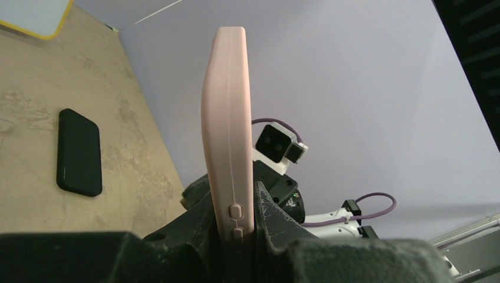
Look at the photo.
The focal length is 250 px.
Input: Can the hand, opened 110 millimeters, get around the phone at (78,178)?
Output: yes
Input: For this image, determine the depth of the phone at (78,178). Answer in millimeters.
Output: 388 millimeters
